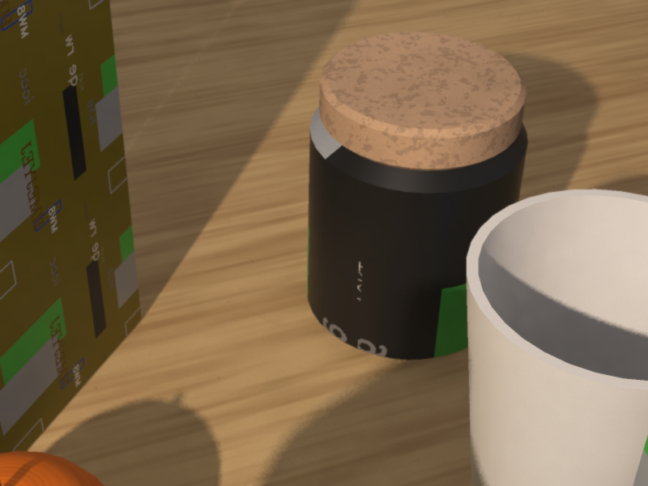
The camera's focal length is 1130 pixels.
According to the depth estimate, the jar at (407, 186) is 348 mm from the camera.
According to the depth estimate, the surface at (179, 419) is 374 mm from the camera.
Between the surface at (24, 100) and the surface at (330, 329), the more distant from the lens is the surface at (330, 329).
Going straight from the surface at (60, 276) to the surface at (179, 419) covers 63 mm.
